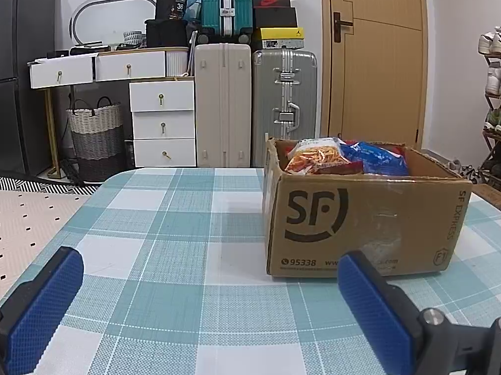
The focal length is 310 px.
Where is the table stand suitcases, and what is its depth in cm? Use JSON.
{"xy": [253, 103], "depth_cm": 160.5}
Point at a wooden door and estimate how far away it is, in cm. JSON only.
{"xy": [372, 15], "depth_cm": 185.5}
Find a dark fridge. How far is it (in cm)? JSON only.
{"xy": [6, 63], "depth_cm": 150.9}
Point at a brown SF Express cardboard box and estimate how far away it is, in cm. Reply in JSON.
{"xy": [362, 216], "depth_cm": 23.9}
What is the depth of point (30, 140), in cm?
171.1
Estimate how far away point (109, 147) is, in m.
1.73
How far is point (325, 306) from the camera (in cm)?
23.5
